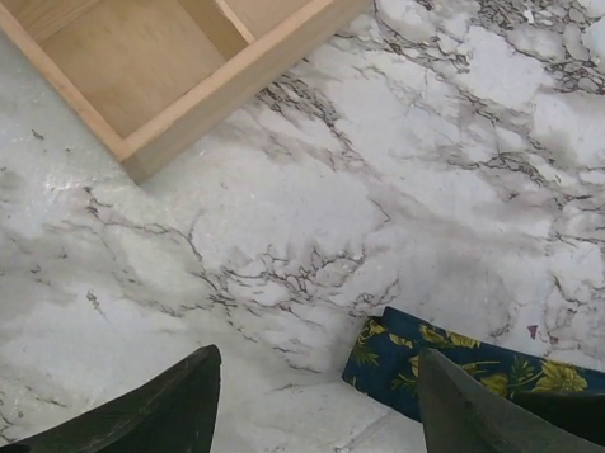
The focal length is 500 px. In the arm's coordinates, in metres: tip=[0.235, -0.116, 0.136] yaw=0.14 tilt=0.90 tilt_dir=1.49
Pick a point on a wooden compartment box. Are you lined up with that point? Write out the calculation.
Wooden compartment box: at (154, 62)
Spot straight below the gripper: (265, 330)
Error right in the image ≈ -0.057 m
Error up in the image ≈ 0.136 m
Image right, in the arm's axes = (cos(yaw), sin(yaw)) = (cos(0.14), sin(0.14)) = (0.990, 0.140)
Image up, in the arm's axes = (-sin(yaw), cos(yaw)) = (-0.140, 0.990)
Move = error right × image right + error up × image up = -0.057 × (0.990, 0.140) + 0.136 × (-0.140, 0.990) = (-0.075, 0.127) m
Target = tip + move = (0.235, -0.116) + (-0.075, 0.127) = (0.160, 0.011) m
Length of the move = √((-0.075)² + 0.127²) = 0.147 m
Lined up (within 0.02 m)? 0.147 ≥ 0.02, so no
